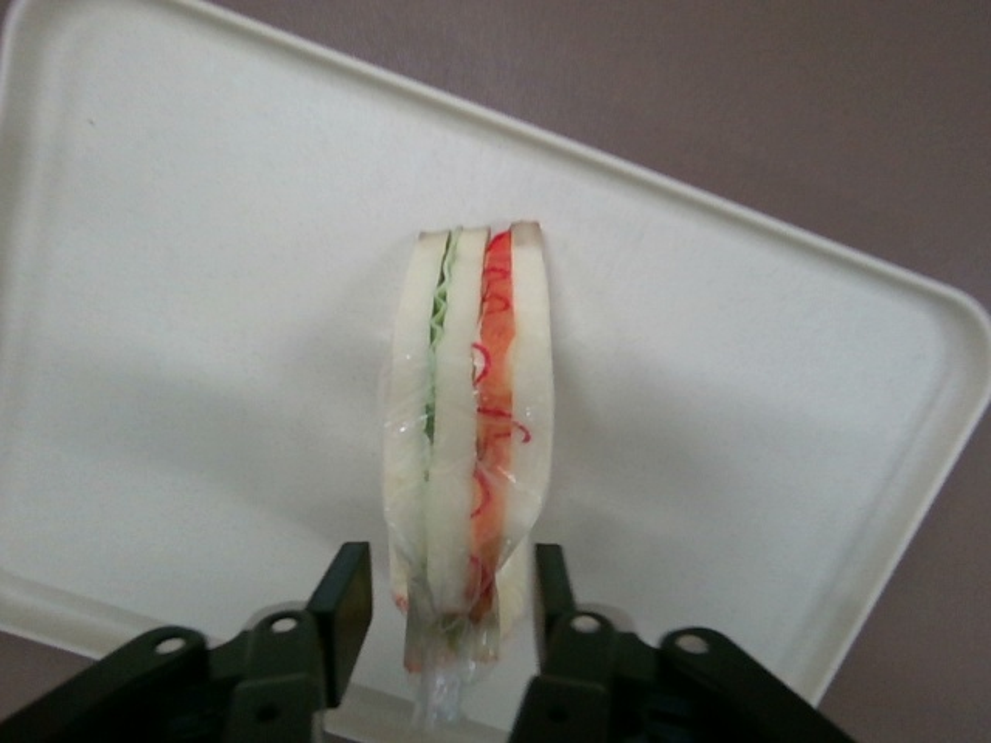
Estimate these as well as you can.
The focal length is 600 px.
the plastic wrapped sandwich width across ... 4.4 cm
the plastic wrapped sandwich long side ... 14.9 cm
